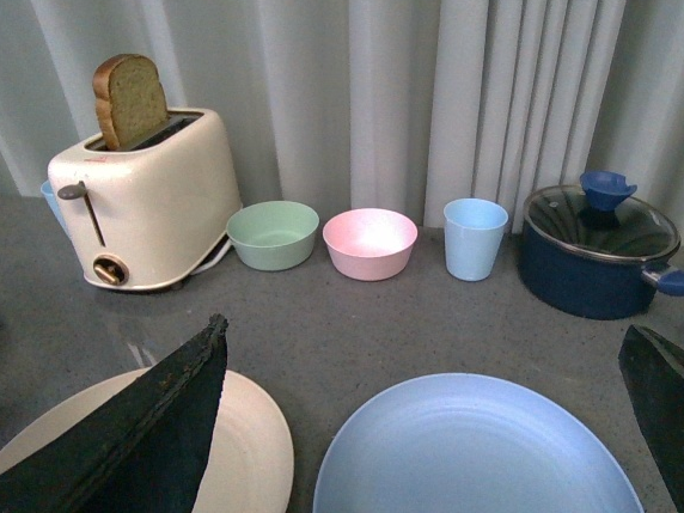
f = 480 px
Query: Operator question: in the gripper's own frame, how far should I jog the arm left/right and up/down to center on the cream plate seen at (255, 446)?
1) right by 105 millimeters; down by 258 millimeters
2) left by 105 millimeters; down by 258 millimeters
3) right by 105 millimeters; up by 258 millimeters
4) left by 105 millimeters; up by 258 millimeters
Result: 2
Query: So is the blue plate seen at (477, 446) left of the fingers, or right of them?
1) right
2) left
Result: 1
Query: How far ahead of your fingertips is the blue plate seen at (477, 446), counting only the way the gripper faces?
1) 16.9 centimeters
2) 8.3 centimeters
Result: 1
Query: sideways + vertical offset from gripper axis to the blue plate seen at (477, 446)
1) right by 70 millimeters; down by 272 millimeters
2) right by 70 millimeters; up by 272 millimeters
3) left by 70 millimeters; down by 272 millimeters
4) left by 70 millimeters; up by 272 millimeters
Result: 1
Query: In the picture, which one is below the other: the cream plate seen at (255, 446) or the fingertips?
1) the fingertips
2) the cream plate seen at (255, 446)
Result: 2
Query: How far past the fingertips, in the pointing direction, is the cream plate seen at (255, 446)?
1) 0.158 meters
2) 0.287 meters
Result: 1
